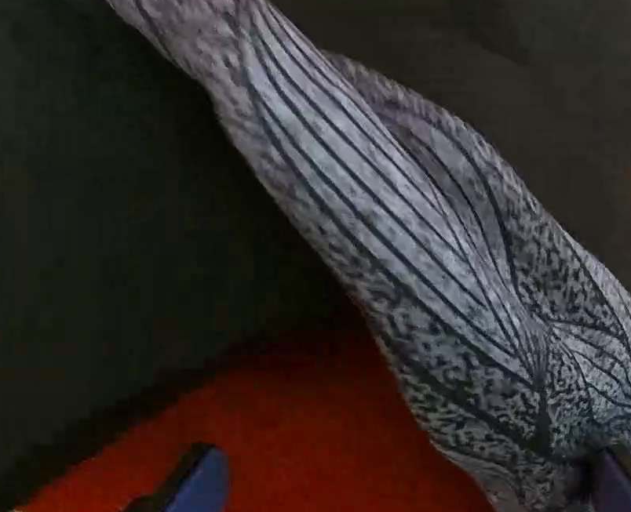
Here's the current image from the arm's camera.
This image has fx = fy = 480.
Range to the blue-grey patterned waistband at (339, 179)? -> 10 cm
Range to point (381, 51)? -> 16 cm
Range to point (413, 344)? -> 10 cm
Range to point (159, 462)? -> 11 cm
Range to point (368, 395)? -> 13 cm
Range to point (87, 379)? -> 11 cm
